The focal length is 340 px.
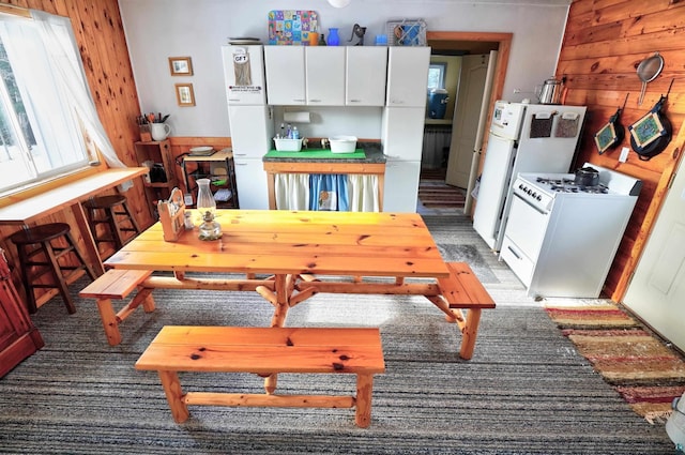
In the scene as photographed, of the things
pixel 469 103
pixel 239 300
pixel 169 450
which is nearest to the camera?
pixel 169 450

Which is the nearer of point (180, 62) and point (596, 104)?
point (596, 104)

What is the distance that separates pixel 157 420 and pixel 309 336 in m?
0.88

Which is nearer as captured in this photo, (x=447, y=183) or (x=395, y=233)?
(x=395, y=233)

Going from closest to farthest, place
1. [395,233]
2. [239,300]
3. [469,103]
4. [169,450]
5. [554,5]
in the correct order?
[169,450], [395,233], [239,300], [554,5], [469,103]

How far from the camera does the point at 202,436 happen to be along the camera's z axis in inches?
63.7

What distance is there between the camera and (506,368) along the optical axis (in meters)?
2.03

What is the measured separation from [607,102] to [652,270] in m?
1.40

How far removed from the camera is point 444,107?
6.69 meters

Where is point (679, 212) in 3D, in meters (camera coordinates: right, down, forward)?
(2.18, -0.10, 2.18)

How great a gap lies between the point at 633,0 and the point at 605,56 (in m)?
0.40

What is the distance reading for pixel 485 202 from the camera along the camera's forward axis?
11.9 ft

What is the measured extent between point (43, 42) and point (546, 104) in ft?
13.9

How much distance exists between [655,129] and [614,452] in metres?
2.07

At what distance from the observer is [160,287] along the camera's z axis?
2.34 m

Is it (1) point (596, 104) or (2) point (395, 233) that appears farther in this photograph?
(1) point (596, 104)

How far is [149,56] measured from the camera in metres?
3.67

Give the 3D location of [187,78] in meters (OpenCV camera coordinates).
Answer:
(-1.73, -1.66, 3.77)

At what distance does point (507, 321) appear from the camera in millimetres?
2438

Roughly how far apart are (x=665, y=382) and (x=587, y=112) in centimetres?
221

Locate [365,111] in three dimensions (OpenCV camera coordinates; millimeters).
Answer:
(267, -1342, 3912)

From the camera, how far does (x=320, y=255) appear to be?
1.77 meters

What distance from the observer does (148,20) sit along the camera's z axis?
355 centimetres
